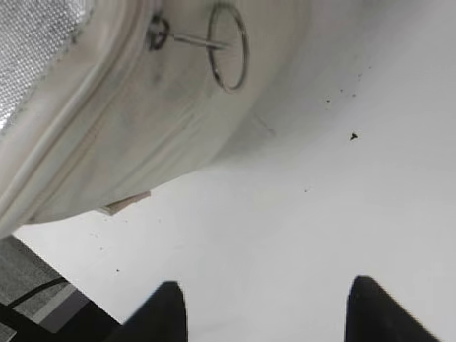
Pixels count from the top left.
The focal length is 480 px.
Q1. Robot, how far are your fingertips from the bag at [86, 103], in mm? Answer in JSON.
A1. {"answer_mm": 77}

